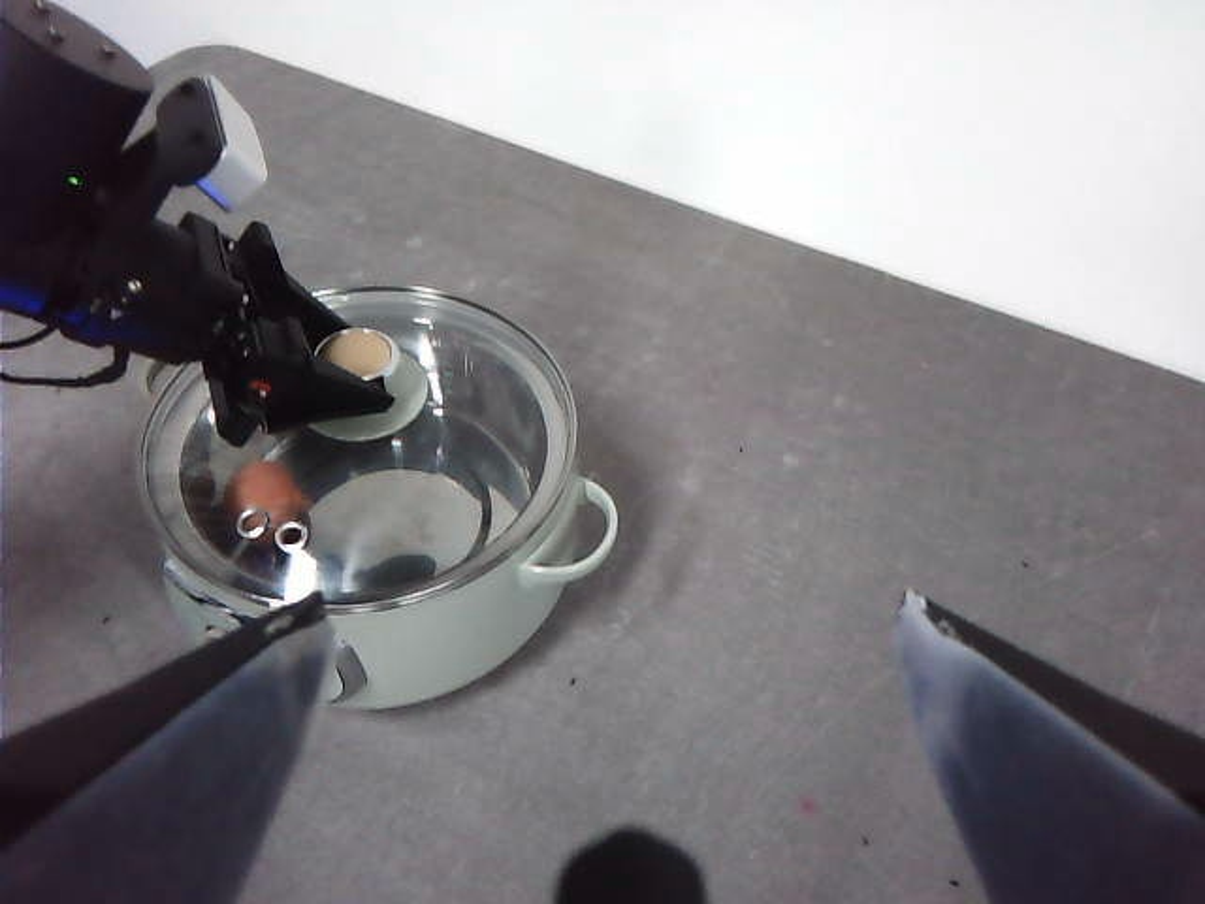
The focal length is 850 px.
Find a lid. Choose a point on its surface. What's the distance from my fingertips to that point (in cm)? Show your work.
Where the fingertips would meet: pixel (616, 612), depth ~ 13.4 cm
Lid: pixel (379, 522), depth ~ 56.7 cm
Ahead = object depth - fingertip depth = 56.7 - 13.4 = 43.3 cm
Right of the fingertips ~ -15.9 cm
Down from the fingertips ~ 2.3 cm
Total distance = sqrt(ahead**2 + right**2 + down**2) = sqrt(43.3**2 + (-15.9)**2 + 2.3**2) = 46.2 cm
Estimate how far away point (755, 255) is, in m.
0.84
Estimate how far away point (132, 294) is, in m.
0.36
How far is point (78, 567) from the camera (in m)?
0.56
